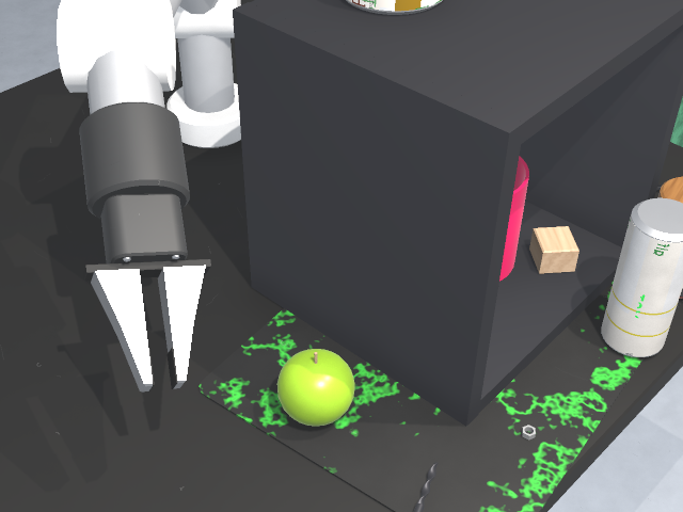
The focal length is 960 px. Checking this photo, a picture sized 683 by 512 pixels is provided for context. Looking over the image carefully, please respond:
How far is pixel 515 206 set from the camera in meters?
0.803

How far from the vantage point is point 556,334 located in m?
0.819

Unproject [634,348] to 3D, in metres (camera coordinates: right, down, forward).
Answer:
(0.243, 0.077, 0.794)

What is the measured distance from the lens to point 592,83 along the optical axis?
63.5 cm

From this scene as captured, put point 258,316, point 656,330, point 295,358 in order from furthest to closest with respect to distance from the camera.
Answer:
1. point 258,316
2. point 656,330
3. point 295,358

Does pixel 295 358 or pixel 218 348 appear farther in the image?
pixel 218 348

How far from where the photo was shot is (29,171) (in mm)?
1004

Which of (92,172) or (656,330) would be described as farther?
(656,330)

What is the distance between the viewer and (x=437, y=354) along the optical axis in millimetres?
727

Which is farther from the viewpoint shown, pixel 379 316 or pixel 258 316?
pixel 258 316

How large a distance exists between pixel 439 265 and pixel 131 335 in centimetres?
21.7

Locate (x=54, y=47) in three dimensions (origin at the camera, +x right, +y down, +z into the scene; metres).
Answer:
(-0.839, -0.611, 2.800)

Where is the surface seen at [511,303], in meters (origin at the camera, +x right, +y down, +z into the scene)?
(0.148, 0.041, 0.831)

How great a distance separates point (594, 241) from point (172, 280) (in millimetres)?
424

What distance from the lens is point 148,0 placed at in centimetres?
71.7

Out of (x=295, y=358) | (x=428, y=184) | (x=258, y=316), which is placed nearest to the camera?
(x=428, y=184)

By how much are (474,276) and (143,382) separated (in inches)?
9.21

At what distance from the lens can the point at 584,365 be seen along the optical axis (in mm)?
798

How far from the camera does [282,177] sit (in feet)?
2.464

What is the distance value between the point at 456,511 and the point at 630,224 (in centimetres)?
25.8

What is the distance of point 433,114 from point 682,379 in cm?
140.0

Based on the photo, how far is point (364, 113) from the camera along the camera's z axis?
25.56 inches

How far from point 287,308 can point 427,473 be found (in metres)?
0.206
